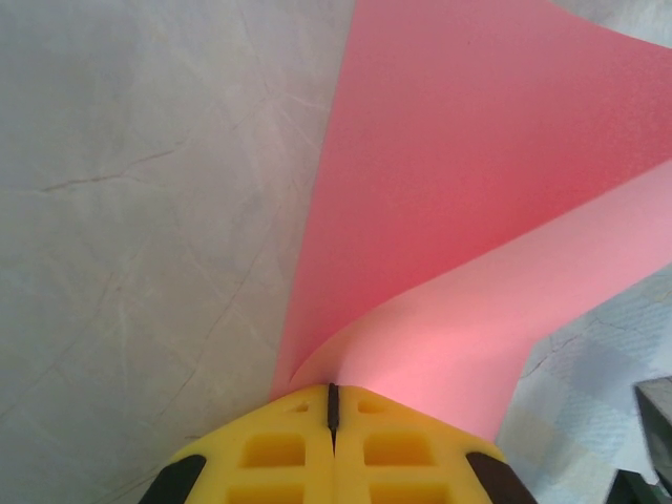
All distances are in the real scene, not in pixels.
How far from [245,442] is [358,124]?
0.192ft

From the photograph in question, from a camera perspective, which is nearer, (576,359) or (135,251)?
(135,251)

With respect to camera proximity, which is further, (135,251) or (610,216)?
(610,216)

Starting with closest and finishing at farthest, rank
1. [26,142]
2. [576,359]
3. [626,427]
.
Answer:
[26,142]
[576,359]
[626,427]

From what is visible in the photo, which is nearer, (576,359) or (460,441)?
(460,441)

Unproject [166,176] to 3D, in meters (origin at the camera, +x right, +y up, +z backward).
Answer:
(-0.024, 0.011, -0.059)

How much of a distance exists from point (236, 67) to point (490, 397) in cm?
13.0

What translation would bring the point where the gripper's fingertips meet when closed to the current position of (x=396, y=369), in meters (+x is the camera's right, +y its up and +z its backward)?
(0.016, 0.006, -0.010)

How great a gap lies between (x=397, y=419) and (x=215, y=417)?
0.034 metres

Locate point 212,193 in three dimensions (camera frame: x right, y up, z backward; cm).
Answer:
(-1.8, 0.9, -6.4)

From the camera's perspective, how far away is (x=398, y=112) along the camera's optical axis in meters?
0.079

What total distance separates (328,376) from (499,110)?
2.83 inches

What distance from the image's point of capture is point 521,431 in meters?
0.168

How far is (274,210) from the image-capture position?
0.234ft

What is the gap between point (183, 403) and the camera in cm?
7.2

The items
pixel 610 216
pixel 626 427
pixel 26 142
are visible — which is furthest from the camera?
pixel 626 427

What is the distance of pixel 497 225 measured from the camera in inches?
4.16

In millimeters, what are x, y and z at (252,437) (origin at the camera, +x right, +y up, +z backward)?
(-13, -31, -70)

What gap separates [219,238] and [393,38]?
4.7 cm

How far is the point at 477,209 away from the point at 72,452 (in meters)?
0.094

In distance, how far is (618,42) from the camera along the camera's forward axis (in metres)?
0.113

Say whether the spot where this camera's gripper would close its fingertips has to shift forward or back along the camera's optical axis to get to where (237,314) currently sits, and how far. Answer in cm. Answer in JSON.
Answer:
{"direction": "back", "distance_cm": 1.9}

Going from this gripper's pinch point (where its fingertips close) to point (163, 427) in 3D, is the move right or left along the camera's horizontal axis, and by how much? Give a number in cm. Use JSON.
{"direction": "left", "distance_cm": 3.0}

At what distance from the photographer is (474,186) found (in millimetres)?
97

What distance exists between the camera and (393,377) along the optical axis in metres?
0.104

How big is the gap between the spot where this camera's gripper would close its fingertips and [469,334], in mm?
48

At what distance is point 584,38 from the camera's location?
10.5cm
